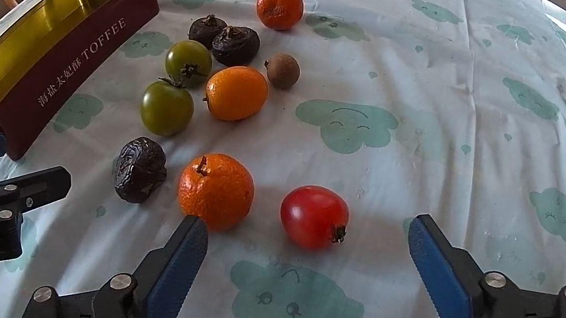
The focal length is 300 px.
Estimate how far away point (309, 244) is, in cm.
14.0
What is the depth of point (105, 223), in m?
0.150
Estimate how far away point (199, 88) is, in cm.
21.9
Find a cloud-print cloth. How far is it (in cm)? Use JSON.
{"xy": [452, 94], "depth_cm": 22.9}
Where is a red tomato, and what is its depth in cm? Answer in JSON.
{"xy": [315, 217], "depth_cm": 13.8}
